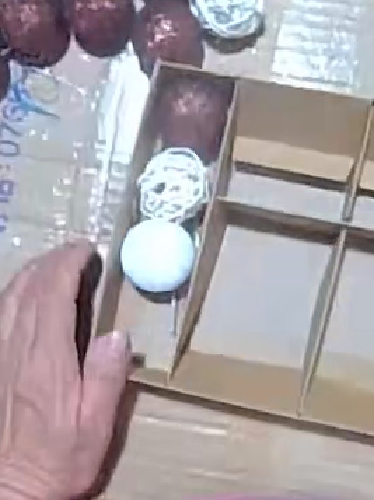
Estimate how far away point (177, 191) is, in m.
0.427
